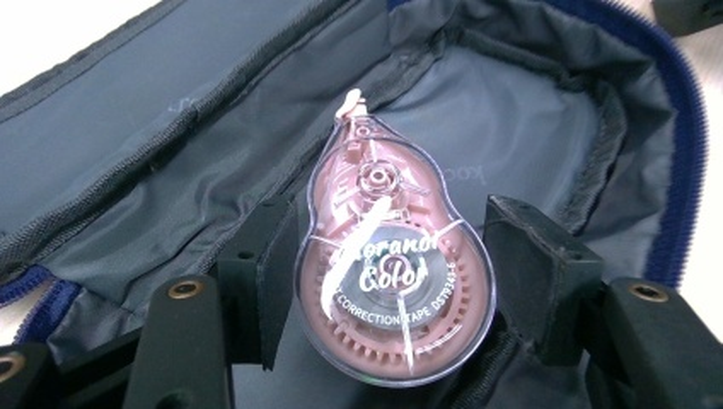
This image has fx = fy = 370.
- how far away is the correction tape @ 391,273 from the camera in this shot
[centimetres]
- Roughly 8.2 cm.
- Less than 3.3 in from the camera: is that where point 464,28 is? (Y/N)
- N
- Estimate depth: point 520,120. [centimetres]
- The camera is 15.9 cm from point 520,120.
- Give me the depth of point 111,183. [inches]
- That's 4.5 in.
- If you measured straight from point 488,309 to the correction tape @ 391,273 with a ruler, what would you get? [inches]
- roughly 0.9 in
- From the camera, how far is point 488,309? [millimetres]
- The camera is 84 mm from point 488,309.
